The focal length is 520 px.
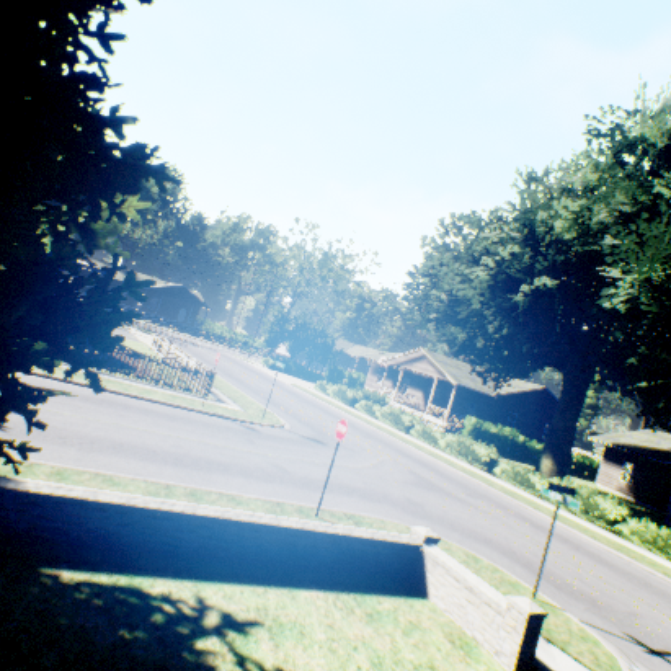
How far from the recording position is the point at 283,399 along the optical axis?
3396cm

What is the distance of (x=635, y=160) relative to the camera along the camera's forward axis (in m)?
29.1

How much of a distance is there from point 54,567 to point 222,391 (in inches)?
826

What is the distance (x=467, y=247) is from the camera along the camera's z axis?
31208 millimetres

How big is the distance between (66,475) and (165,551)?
3003 millimetres

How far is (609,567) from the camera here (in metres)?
17.8

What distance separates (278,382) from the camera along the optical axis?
145ft

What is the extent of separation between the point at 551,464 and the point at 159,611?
29.9m

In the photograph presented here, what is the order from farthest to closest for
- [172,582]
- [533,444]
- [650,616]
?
[533,444] > [650,616] > [172,582]

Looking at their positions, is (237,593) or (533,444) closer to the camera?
(237,593)

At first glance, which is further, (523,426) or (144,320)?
(144,320)

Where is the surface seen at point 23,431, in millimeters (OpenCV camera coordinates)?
(-7093, 2161, 11715)

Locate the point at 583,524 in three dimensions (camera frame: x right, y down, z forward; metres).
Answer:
(10.46, 7.95, 23.54)

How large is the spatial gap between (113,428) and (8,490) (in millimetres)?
7558

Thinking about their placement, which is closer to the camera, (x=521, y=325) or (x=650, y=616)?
(x=650, y=616)

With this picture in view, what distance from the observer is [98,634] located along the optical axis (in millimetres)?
6087

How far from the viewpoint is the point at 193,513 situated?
8356 millimetres

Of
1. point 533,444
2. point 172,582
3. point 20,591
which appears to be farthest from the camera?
point 533,444

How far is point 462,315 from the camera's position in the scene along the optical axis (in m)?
31.9

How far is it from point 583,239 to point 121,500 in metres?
28.4

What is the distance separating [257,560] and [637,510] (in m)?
35.9

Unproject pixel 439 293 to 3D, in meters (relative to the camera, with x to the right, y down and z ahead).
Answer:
(6.89, -2.93, 35.24)

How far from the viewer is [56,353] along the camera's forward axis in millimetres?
5208
